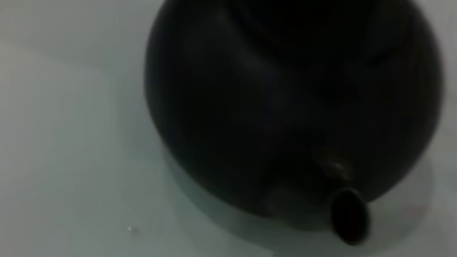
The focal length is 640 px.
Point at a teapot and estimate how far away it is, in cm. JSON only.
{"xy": [295, 74], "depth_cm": 22.7}
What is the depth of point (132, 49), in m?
0.357
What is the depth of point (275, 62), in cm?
22.8
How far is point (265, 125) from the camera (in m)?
0.233
